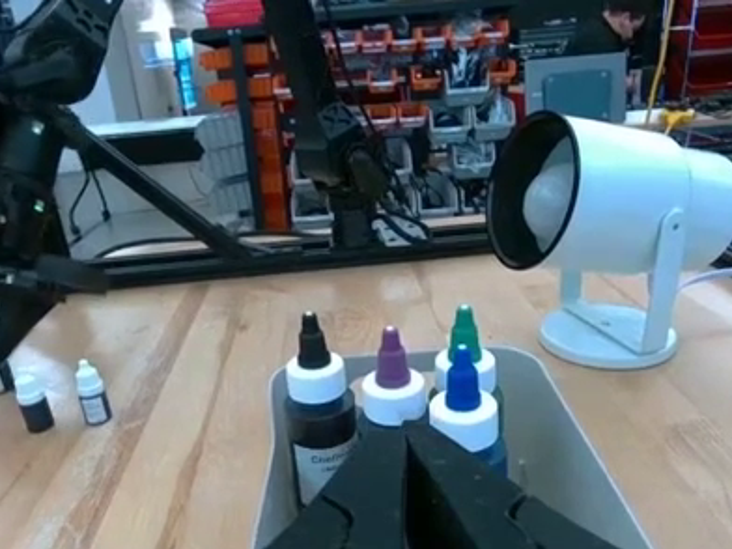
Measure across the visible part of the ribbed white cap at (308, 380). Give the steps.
True span ~ 2.7 cm
Edges: (288, 383), (346, 377)
Span in the image = sqrt((346 - 288)**2 + (383 - 377)**2) = 58 px
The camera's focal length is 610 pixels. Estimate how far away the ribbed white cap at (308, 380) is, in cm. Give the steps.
Depth = focal length * true span / span in the image = 610 * 2.7 / 58 = 28.4 cm
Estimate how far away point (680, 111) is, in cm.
207.4
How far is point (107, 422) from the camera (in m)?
0.444
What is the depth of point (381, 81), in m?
2.063
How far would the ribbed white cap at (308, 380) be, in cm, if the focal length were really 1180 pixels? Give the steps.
Depth = focal length * true span / span in the image = 1180 * 2.7 / 58 = 54.9 cm
